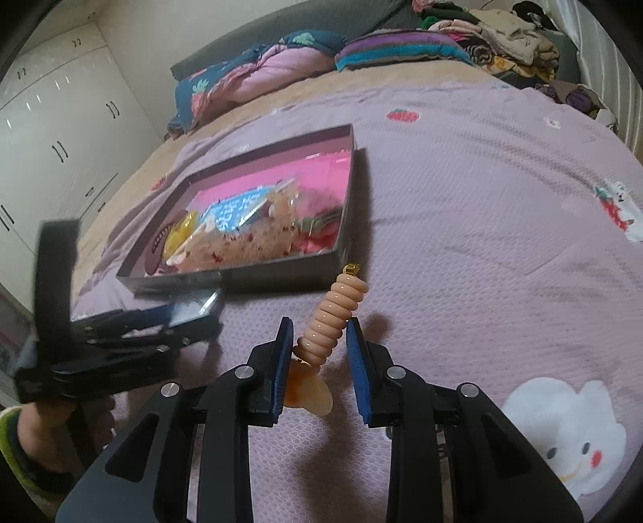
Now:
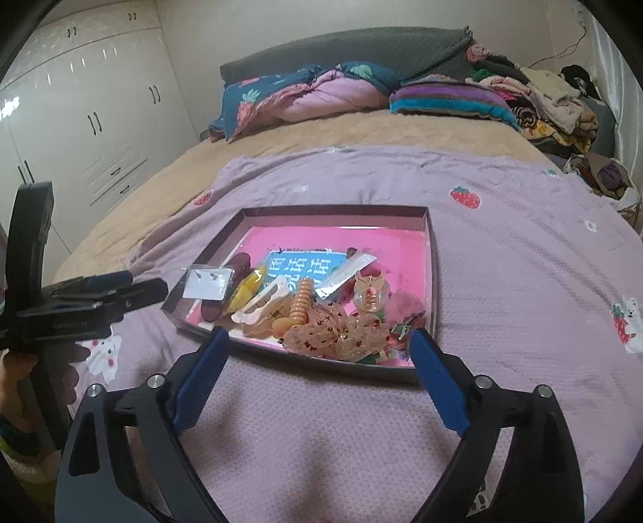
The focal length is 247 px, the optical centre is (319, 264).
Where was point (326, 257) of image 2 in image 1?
[256, 193]
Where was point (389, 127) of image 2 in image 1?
[334, 82]
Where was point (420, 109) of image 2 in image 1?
[366, 62]
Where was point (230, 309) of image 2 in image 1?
[166, 256]
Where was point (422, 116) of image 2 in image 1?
[370, 68]
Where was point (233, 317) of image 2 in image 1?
[168, 261]
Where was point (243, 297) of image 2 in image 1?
[174, 241]
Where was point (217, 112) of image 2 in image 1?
[174, 109]
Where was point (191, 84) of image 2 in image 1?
[146, 91]
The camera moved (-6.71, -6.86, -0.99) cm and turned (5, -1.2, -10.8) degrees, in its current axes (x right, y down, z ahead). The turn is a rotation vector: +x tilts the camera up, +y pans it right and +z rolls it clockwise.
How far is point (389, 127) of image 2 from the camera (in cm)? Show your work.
Match in image 1: (334, 82)
Lens distortion: too large to triangulate
Estimated depth ≈ 77.2 cm
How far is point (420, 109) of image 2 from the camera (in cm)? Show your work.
Match in image 1: (366, 62)
Lens distortion: too large to triangulate
Estimated depth ≈ 86.8 cm
